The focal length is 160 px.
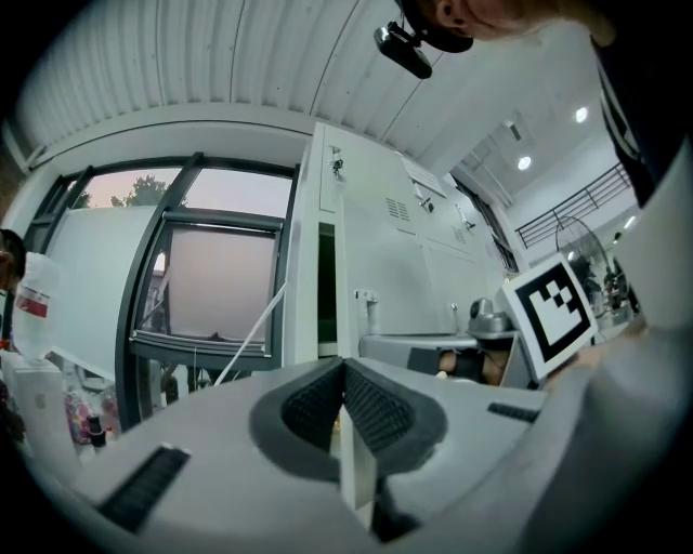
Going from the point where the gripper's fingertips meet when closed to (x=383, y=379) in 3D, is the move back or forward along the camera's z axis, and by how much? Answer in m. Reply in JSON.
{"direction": "back", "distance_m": 0.035}

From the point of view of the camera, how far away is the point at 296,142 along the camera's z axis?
1.07 m

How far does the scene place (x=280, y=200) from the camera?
1.21 metres

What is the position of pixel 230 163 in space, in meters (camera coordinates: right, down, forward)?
(-1.024, -1.006, 1.094)

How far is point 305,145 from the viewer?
1095 mm

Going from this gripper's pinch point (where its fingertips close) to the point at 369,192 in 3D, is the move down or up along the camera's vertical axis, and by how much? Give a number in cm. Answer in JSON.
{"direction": "up", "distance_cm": 26.6}

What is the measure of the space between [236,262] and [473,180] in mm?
5777

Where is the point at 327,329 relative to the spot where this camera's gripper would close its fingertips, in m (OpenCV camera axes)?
(-0.034, 0.021, 0.115)

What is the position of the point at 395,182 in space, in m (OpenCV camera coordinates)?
(0.154, -0.295, 0.454)

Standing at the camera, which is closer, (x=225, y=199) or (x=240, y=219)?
(x=240, y=219)

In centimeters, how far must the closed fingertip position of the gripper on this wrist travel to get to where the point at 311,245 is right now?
19.5

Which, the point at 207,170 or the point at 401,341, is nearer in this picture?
the point at 401,341

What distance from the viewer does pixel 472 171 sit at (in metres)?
3.45

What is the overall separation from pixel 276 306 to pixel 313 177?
0.77 m

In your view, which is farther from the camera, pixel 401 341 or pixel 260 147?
pixel 260 147

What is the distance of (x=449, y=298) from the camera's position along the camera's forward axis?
0.36 m

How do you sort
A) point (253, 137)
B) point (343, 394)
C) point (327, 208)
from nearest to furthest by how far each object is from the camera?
1. point (343, 394)
2. point (327, 208)
3. point (253, 137)

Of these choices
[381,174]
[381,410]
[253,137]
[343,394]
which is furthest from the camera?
[253,137]

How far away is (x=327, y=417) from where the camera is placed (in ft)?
0.27

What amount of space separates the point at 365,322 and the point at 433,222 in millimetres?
437

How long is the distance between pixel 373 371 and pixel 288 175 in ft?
5.43

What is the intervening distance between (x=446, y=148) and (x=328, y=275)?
1807 mm

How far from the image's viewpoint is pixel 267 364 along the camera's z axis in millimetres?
826

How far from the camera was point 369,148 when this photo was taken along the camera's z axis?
48.6 centimetres

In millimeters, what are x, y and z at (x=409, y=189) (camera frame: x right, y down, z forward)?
(206, -282, 470)

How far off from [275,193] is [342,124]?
2.968 ft

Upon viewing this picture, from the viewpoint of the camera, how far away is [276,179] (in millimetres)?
1268
